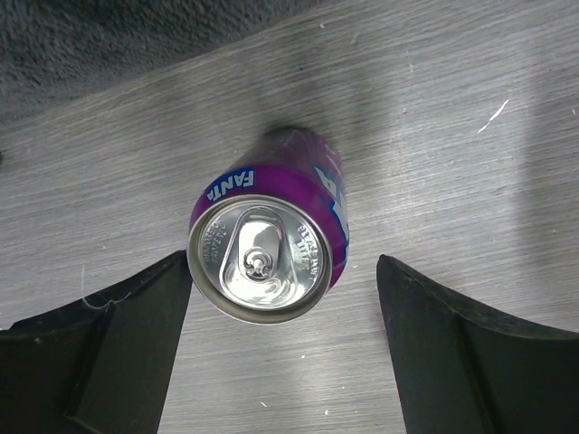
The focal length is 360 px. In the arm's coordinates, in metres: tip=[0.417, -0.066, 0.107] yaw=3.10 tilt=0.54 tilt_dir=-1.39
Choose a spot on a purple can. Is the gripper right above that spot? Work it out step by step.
Purple can: pixel (270, 235)
Where the gripper would land: (284, 258)
Offset right in the image ≈ -0.002 m
Offset up in the image ≈ 0.020 m
Image right, in the arm's axes = (cos(yaw), sin(yaw)) = (cos(3.10), sin(3.10)) = (-0.999, 0.042)
Image up, in the arm's axes = (-sin(yaw), cos(yaw)) = (-0.042, -0.999)
Move = offset right × image right + offset up × image up = -0.002 × (-0.999, 0.042) + 0.020 × (-0.042, -0.999) = (0.001, -0.020) m
Goal = tip + move = (0.417, -0.066) + (0.001, -0.020) = (0.418, -0.086) m
Distance to move = √(0.001² + (-0.020)²) = 0.02002 m
Lined up (within 0.02 m)? 0.02002 ≥ 0.02, so no
